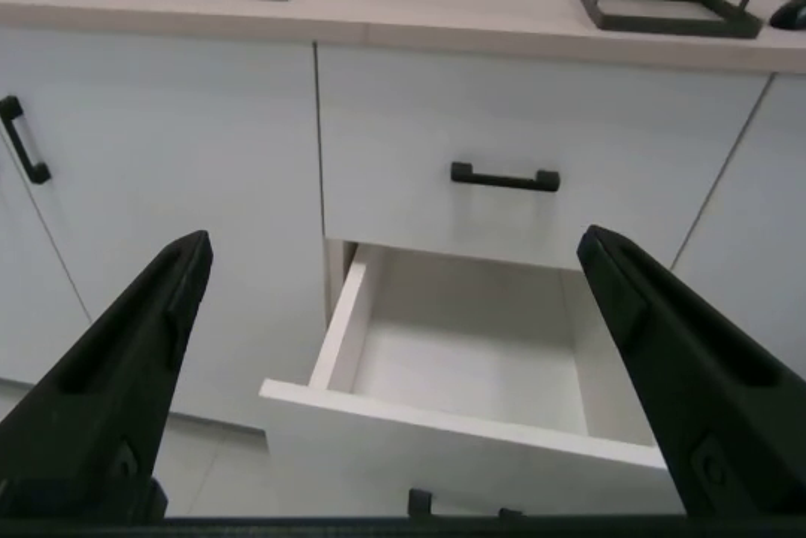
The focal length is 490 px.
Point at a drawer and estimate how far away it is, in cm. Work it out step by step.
Position in the image: (632, 127)
Opposite edges: (322, 148), (717, 175)
Size in the image = √((717 − 322)² + (175 − 148)²) = 396 px
True size ≈ 36.9 cm
Depth = focal length × true size / size in the image = 490 × 36.9 / 396 = 45.7 cm
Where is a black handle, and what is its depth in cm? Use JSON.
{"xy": [9, 105], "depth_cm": 53.6}
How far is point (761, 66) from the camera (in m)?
0.373
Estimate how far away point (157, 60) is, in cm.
47.7
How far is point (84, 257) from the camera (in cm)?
67.9
